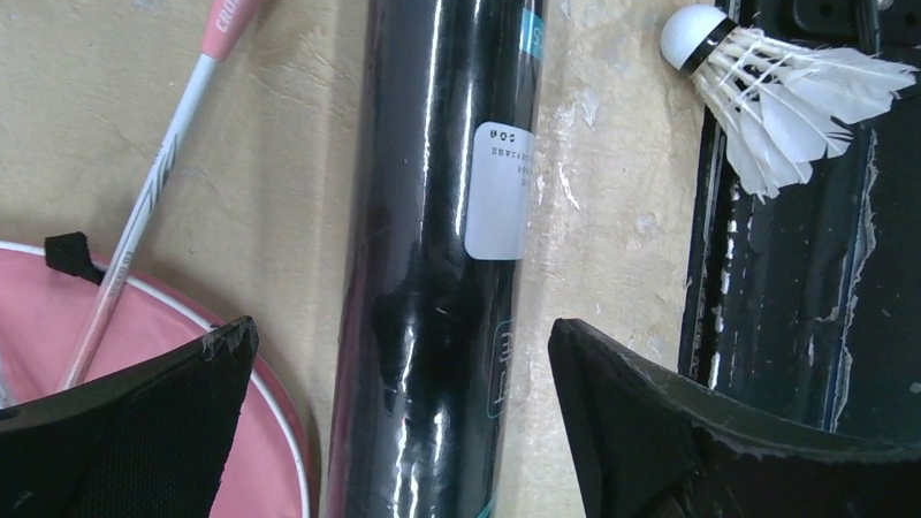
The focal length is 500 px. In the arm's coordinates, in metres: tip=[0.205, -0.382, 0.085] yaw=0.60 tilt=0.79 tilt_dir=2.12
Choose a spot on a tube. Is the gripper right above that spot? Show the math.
Tube: pixel (440, 253)
Going straight down, the gripper lands at: (414, 320)
Error right in the picture: about 0.009 m
Error up in the picture: about 0.022 m
Picture right, in the arm's axes = (cos(yaw), sin(yaw)) = (cos(0.60), sin(0.60)) = (0.825, 0.565)
Picture up, in the arm's axes = (-sin(yaw), cos(yaw)) = (-0.565, 0.825)
Move = error right * picture right + error up * picture up = 0.009 * (0.825, 0.565) + 0.022 * (-0.565, 0.825) = (-0.005, 0.023) m
Goal = tip + move = (0.205, -0.382) + (-0.005, 0.023) = (0.200, -0.359) m
Length of the move = sqrt((-0.005)^2 + 0.023^2) = 0.024 m
Lined up (within 0.02 m)? 0.024 >= 0.02, so no
